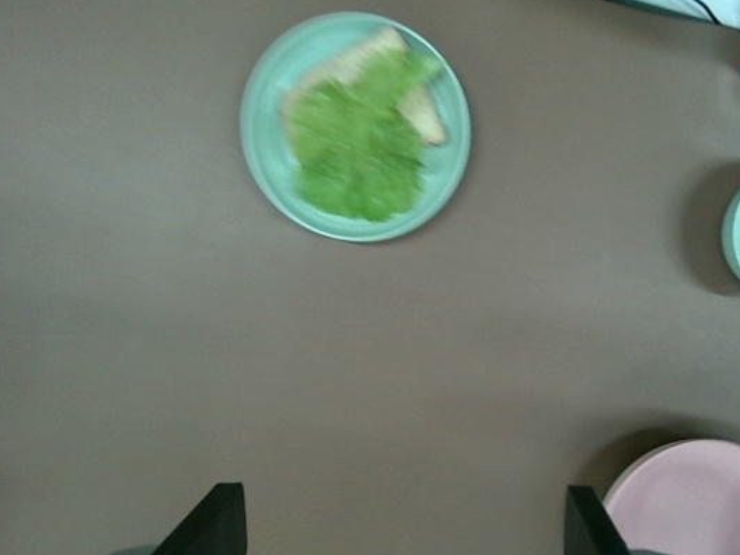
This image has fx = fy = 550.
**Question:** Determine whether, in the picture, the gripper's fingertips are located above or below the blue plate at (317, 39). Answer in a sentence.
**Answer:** The gripper's fingertips appear below the blue plate at (317, 39) in the picture.

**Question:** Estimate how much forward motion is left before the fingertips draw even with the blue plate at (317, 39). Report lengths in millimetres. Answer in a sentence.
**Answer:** The approach depth from the fingertips to the blue plate at (317, 39) is about 340 millimetres.

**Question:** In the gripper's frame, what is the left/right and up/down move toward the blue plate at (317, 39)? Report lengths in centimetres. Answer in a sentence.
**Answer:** To line the gripper up with the blue plate at (317, 39) in its own frame, it should move 9.8 centimetres left and 27.6 centimetres up.

